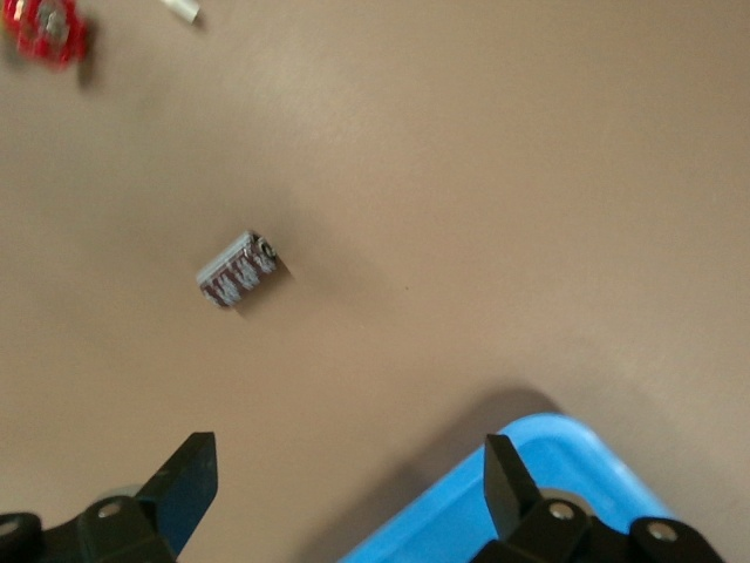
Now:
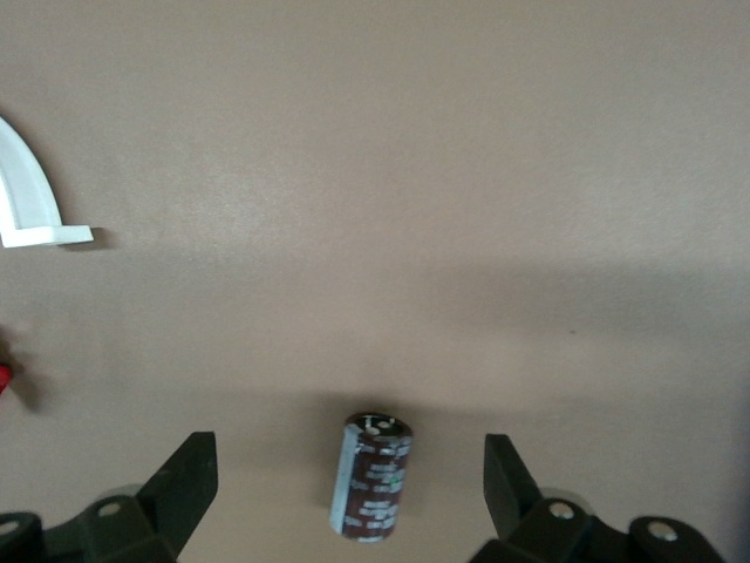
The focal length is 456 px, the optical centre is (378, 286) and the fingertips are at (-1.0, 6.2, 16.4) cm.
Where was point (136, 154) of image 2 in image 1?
out of view
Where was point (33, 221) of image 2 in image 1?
out of view
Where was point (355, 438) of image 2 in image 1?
[247, 242]
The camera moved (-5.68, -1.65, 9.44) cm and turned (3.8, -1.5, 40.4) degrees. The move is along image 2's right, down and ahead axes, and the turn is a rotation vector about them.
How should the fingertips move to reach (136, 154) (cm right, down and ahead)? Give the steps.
Match in image 1: out of view, so can't triangulate
Depth ~ 21.2 cm
Right of the camera ~ -11.4 cm
Down from the camera ~ -6.2 cm
From the fingertips = (right, down, depth) - fingertips = (-11.4, -6.2, 21.2) - (-1.0, 6.2, 16.4) = (-10.4, -12.4, 4.8) cm
Between the fingers? no
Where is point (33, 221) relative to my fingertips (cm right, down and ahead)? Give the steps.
Match in image 1: out of view, so can't triangulate
Depth ~ 20.4 cm
Right of the camera ~ -15.7 cm
Down from the camera ~ -3.0 cm
From the fingertips = (right, down, depth) - fingertips = (-15.7, -3.0, 20.4) - (-1.0, 6.2, 16.4) = (-14.7, -9.2, 4.0) cm
Between the fingers? no
